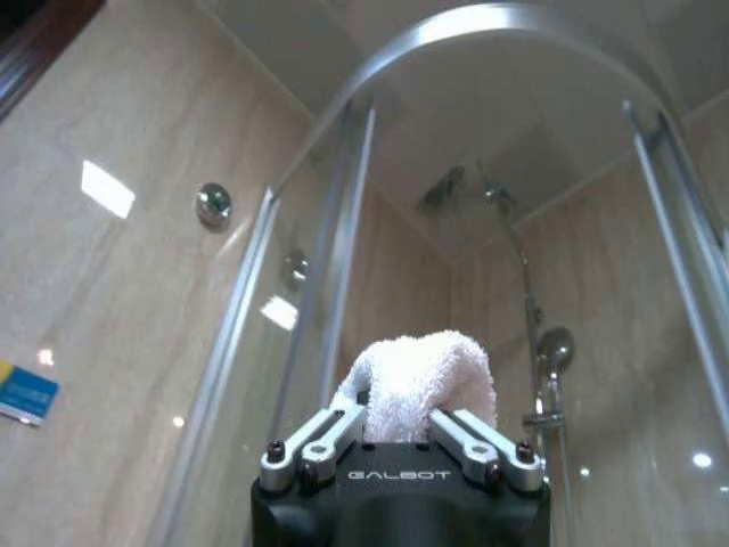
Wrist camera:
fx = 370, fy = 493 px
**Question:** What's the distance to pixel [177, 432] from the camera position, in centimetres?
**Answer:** About 78.1 cm.

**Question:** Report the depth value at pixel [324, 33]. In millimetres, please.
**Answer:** I'd estimate 1137 mm.

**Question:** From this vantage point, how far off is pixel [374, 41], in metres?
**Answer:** The depth is 1.126 m.

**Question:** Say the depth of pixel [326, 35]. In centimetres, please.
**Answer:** Roughly 114.0 cm.

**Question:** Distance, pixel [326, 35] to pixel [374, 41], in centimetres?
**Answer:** Around 14.8 cm.

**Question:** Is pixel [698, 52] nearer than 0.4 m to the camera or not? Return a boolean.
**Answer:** False

